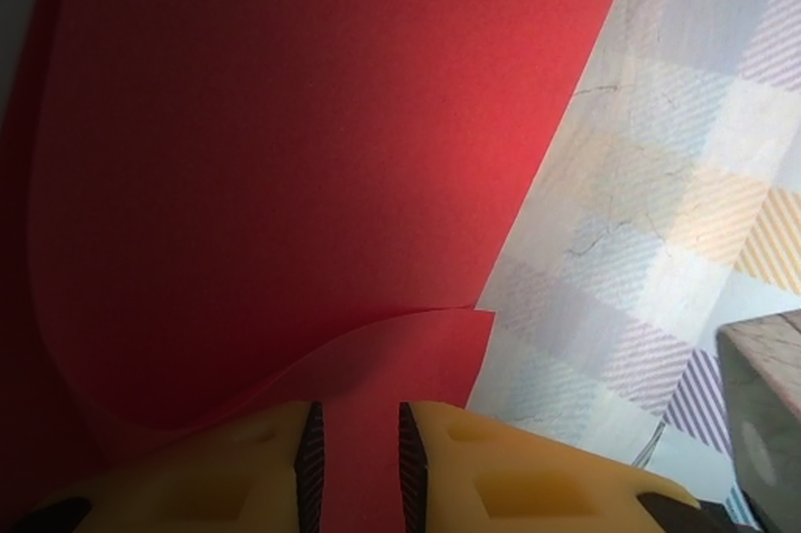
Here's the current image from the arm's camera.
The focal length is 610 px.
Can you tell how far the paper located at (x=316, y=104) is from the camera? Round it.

The distance between the lens and the paper located at (x=316, y=104) is 7 cm.

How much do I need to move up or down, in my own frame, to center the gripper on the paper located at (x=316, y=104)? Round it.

The gripper-frame vertical offset from the gripper line to the paper located at (x=316, y=104) comes out to 5 cm up.

